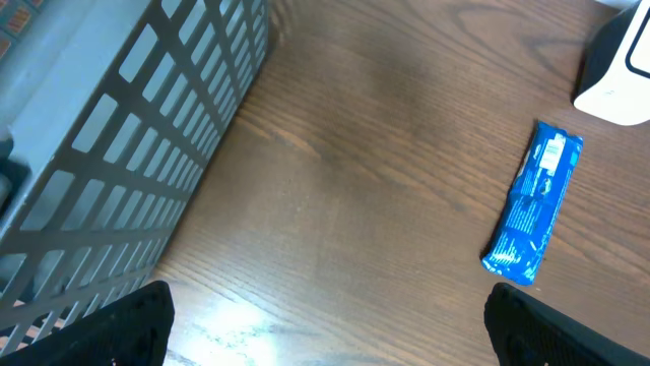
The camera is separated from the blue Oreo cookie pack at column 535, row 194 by 37 cm.
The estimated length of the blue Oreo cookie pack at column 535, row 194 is 18 cm.
